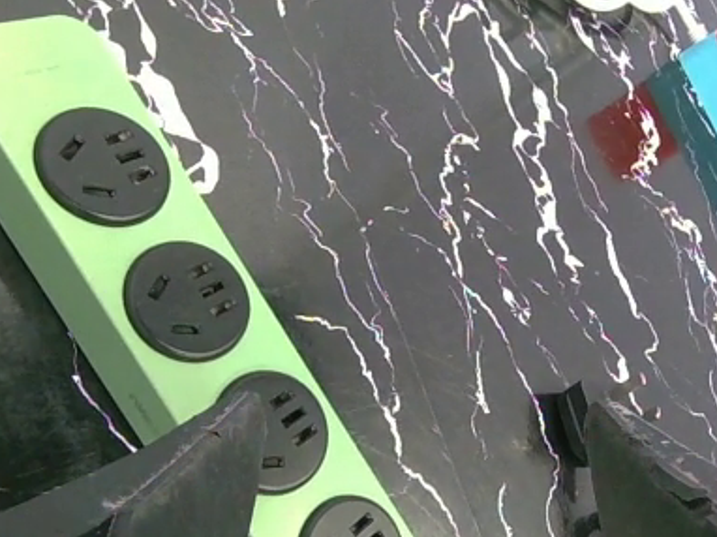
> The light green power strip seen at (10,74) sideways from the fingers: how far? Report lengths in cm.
left: 11.6
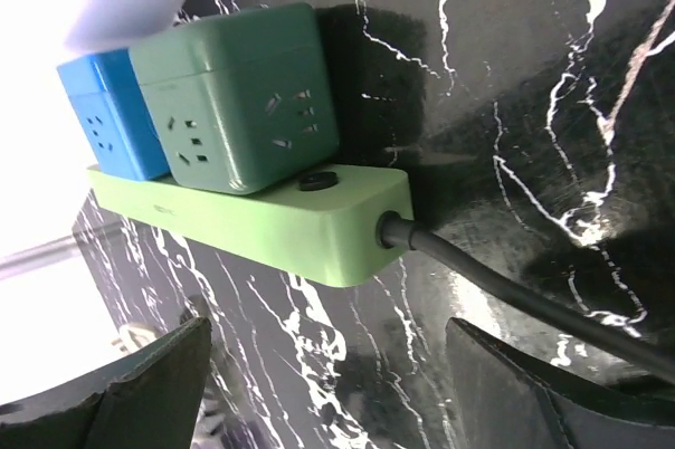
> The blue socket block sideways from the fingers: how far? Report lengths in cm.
left: 10.3
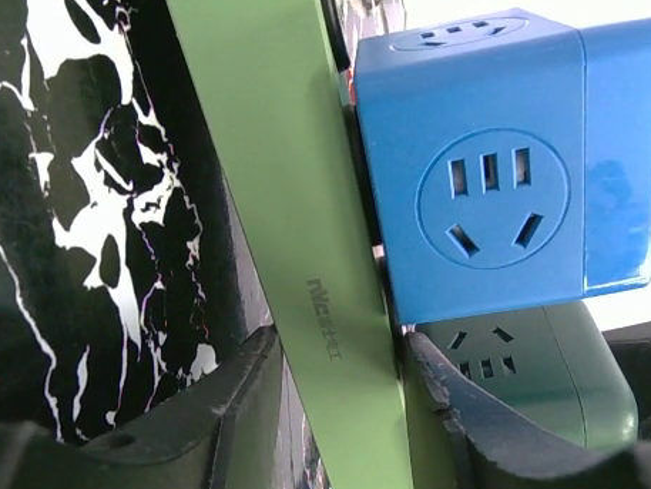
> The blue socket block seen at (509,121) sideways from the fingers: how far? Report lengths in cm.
right: 3.2
